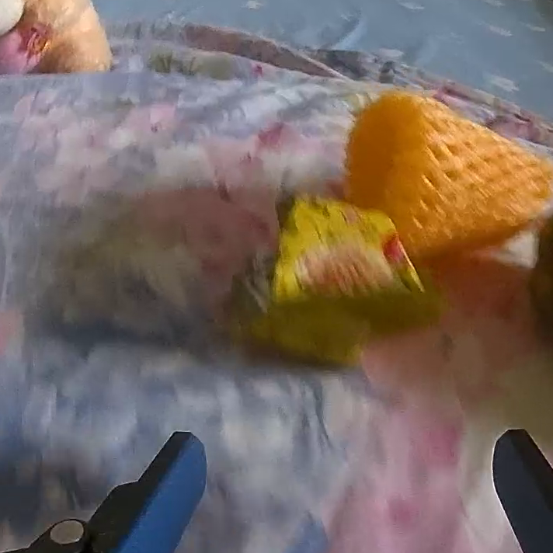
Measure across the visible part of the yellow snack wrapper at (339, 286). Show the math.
Actual size ≈ 5.1 cm
Opposite edges: (319, 361), (360, 209)
Size in pixels = √((360 - 319)² + (361 - 209)²) = 157 px
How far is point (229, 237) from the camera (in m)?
0.194
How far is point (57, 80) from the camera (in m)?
0.263
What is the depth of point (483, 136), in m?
0.166
